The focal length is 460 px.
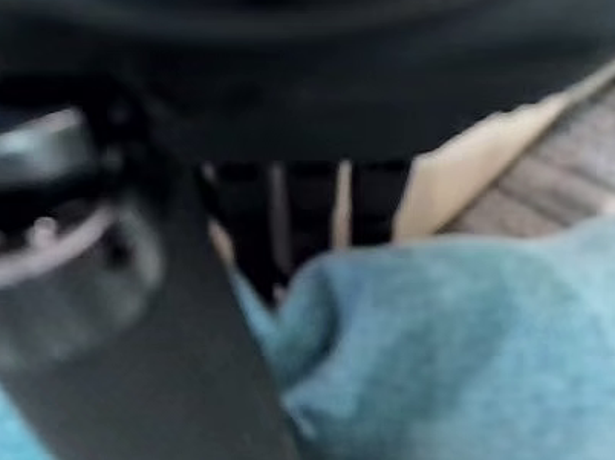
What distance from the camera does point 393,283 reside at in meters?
0.099

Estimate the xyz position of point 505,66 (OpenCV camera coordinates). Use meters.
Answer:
(0.025, -0.021, 0.060)

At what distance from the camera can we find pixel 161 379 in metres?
0.060

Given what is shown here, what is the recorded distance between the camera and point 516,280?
99 millimetres

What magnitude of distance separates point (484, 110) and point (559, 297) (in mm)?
55

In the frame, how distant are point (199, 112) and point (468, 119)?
0.038 meters

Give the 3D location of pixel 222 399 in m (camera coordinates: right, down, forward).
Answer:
(-0.013, 0.025, 0.067)

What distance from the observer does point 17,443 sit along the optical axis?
0.081m

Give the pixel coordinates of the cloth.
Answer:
(548,402)

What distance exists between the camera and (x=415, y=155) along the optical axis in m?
0.077

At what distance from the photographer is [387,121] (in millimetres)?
66

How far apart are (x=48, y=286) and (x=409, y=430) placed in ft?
0.238

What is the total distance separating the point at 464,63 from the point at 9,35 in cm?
5.1

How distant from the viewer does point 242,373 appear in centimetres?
6.9

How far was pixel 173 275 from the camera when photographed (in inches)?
2.26
